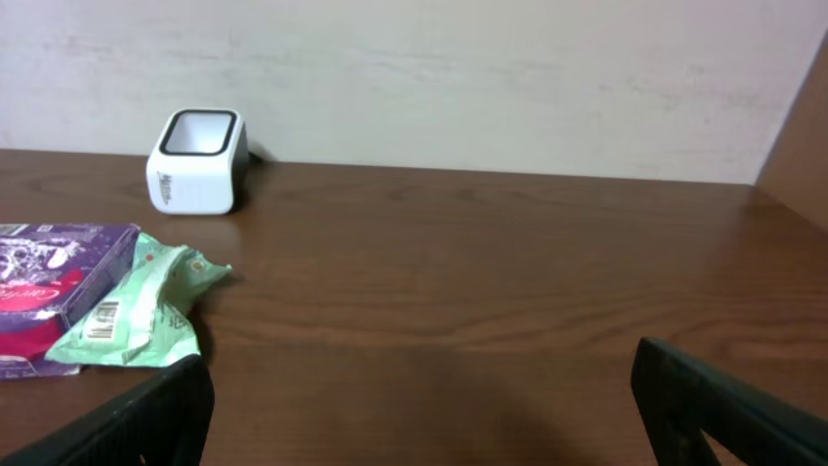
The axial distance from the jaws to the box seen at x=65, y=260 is 18.4 centimetres.
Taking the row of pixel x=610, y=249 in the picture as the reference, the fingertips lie below it.
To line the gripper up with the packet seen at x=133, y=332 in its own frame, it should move 17.9 centimetres to the left and 9.9 centimetres down.
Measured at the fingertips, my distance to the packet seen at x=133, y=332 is 25.1 centimetres.
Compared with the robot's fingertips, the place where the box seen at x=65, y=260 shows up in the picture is higher.
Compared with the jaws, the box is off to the left.
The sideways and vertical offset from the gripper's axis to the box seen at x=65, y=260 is 24.4 centimetres to the left and 6.9 centimetres down.
